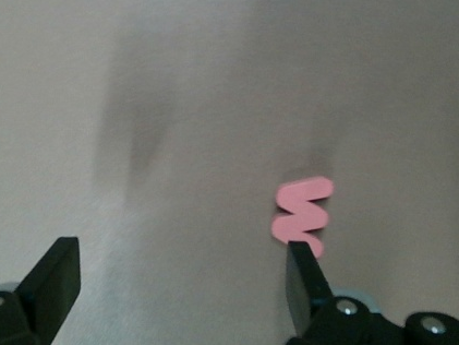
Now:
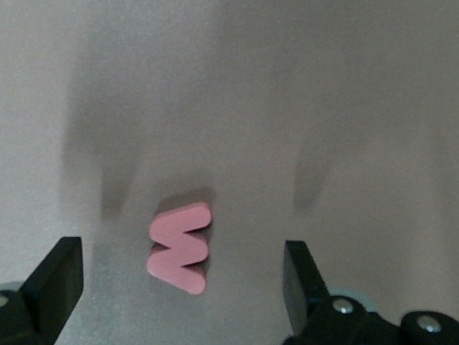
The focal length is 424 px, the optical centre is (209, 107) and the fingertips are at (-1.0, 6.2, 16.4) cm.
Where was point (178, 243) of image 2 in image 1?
[302, 210]
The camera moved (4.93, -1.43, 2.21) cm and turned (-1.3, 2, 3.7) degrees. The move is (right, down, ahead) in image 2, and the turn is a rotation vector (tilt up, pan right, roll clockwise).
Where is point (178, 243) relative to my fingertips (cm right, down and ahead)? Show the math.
Same point in image 1: (302, 210)
Lens distortion: small
With the camera's turn undone = (302, 210) rotated by (1.3, -2, -3.7) degrees = (292, 194)
Parallax in x = 292 − 178 = 114 px
Pixels from centre = 292 − 209 = 83 px
Depth = (focal length × move right − pixels from centre × move ahead) ÷ parallax = (424 × 4.93 − 83 × 2.21) ÷ 114 = (2090.32 − 183.43) ÷ 114 = 1906.89 ÷ 114 = 16.7 cm
Right of the camera = (x − centre x) × depth ÷ focal length = (178 − 209) × 16.7 ÷ 424 = -1.2 cm
Down from the camera = (y − centre y) × depth ÷ focal length = (243 − 107) × 16.7 ÷ 424 = 5.4 cm
From the fingertips = (right, down, depth) − fingertips = (-1.2, 5.4, 16.7) − (-1.0, 6.2, 16.4) = (-0.2, -0.8, 0.3) cm
Is that point where the fingertips would close? yes
